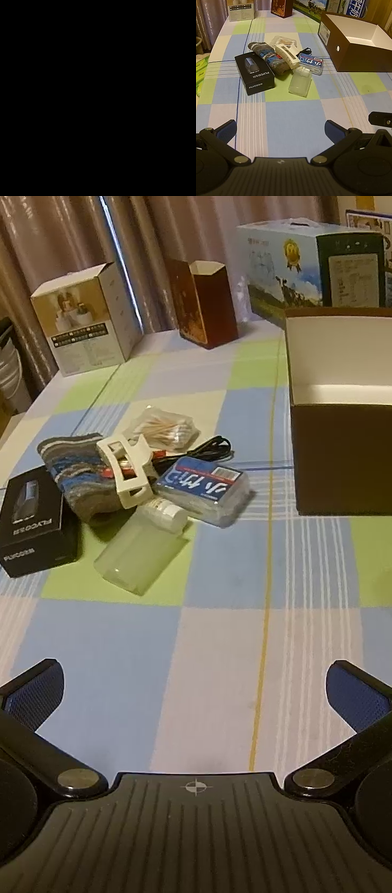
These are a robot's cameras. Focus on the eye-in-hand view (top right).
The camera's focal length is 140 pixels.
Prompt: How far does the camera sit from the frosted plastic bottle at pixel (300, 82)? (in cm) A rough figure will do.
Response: It's roughly 39 cm from the lens.

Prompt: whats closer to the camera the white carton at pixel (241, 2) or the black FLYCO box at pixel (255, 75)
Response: That would be the black FLYCO box.

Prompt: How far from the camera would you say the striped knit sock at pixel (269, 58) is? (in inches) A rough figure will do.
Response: 15 in, roughly.

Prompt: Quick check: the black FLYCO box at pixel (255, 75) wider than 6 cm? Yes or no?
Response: yes

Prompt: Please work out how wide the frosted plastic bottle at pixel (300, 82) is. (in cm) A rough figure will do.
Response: About 6 cm, judging by the image.

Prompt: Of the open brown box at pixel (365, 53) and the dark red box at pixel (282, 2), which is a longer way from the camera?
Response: It's the dark red box.

